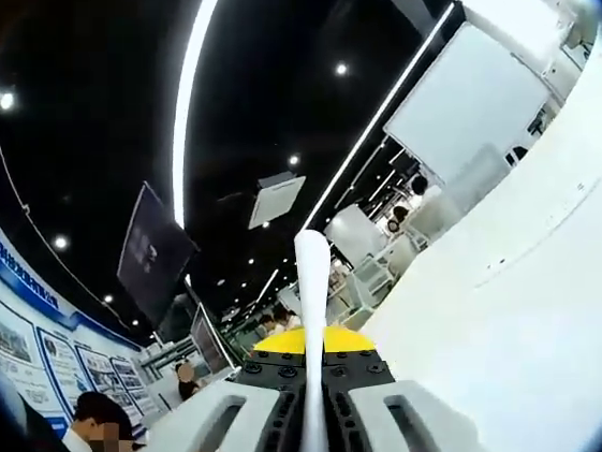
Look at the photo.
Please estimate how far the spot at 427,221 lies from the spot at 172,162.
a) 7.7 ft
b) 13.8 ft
a
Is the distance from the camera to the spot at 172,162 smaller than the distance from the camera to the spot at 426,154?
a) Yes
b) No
b
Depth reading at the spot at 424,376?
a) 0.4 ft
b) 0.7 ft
b
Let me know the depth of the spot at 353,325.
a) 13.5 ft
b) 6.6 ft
b
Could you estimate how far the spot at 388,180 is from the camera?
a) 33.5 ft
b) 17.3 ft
b
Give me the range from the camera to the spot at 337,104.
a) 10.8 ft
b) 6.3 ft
a
